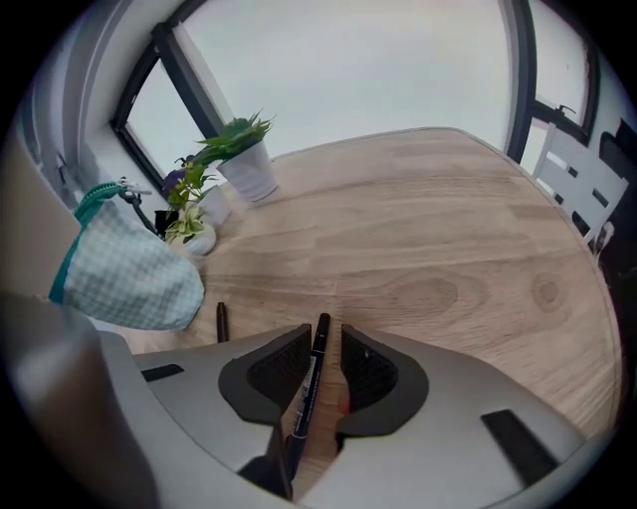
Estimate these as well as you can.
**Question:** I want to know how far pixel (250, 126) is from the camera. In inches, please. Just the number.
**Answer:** 7.6

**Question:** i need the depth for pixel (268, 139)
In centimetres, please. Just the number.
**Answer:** 59.5

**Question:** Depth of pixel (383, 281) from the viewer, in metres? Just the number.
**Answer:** 0.119

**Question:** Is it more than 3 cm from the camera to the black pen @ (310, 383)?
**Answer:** Yes.

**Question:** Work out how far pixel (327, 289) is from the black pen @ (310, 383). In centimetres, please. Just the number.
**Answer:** 7.5

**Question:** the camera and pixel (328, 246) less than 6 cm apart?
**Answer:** No.

